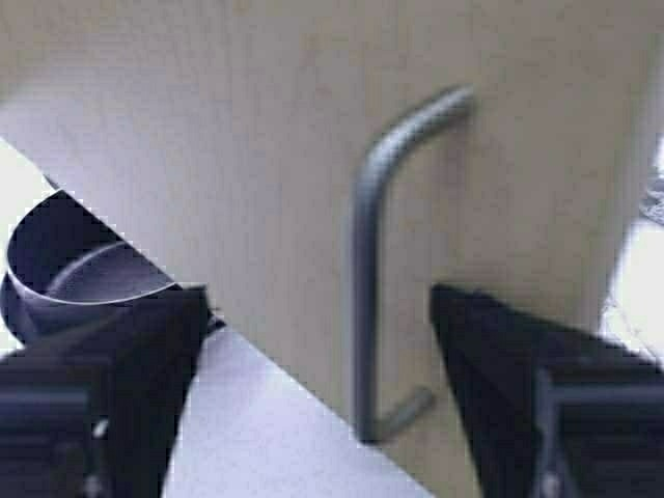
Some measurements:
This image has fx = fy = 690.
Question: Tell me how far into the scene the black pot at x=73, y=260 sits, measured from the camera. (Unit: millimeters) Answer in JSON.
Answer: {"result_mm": 745}

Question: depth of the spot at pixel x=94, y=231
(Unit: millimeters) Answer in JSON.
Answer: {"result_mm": 762}

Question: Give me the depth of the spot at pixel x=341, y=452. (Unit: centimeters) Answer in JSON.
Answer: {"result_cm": 62.0}

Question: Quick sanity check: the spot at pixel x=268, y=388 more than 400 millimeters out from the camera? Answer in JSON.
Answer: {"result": true}

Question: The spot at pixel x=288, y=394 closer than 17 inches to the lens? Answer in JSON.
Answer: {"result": false}

